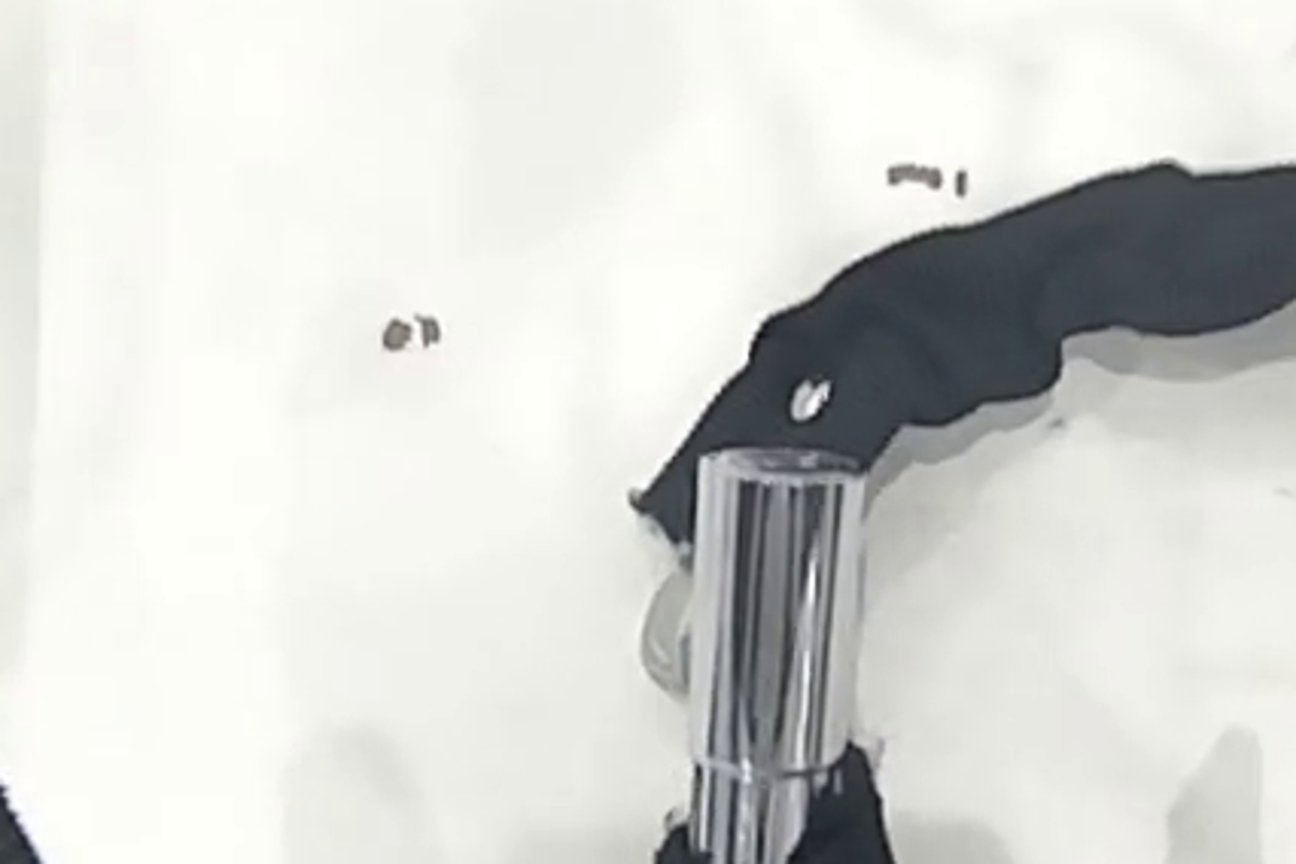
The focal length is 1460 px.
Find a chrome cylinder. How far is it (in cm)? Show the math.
Location: (777, 543)
Endpoints: (688, 662), (852, 672)
Span in the image = sqrt((852 - 688)^2 + (672 - 662)^2) = 164 px
Actual span ≈ 1.9 cm
Distance = focal length * actual span / span in the image = 1460 * 1.9 / 164 = 16.9 cm
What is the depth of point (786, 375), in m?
0.20
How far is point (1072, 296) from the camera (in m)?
0.19
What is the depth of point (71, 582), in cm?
22.5
